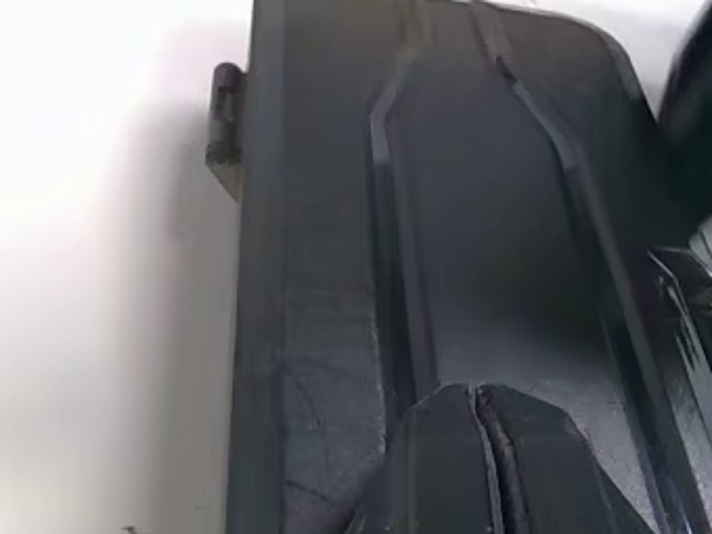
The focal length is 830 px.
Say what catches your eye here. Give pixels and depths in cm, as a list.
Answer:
- lid (438, 199): 12.7 cm

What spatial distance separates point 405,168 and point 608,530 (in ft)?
0.253

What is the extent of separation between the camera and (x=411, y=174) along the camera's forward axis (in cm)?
12.9

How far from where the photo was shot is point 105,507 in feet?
0.379

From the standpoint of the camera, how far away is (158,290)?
0.144 meters

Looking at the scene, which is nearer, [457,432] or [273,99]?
[457,432]

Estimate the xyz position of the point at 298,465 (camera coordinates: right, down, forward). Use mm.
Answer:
(-7, 23, 93)

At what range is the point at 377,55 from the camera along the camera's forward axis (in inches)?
5.86

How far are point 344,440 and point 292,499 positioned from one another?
10 millimetres

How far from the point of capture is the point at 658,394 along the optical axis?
110mm

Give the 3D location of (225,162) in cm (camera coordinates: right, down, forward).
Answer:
(-2.3, -1.9, 15.3)

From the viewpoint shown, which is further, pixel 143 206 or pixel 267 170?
pixel 143 206

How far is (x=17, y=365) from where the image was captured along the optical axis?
5.06 inches

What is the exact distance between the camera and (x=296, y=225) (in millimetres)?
118

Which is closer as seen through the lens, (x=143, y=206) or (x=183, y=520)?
(x=183, y=520)

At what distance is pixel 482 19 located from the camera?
0.539 ft

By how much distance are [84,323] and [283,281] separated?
4.3 centimetres

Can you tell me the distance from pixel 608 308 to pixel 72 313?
0.085 metres
